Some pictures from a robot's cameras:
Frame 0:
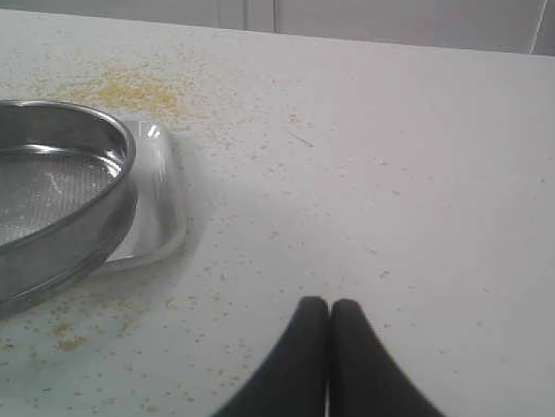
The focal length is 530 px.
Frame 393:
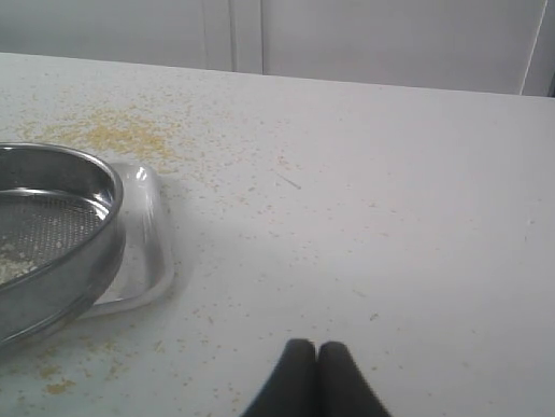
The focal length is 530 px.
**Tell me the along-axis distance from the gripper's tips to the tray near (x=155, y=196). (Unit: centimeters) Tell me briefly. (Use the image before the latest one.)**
Looking down the gripper's axis, the fingertips are behind the tray near (x=155, y=196) by 28.5 centimeters.

